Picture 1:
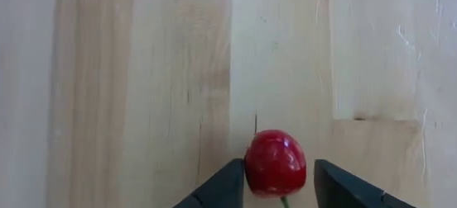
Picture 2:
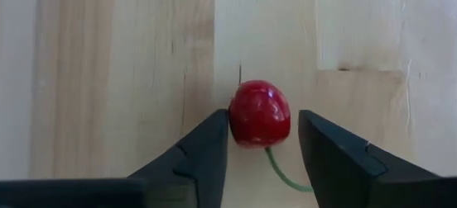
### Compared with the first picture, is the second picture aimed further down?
Yes

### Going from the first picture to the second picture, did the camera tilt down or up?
Down

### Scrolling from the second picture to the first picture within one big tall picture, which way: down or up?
Up

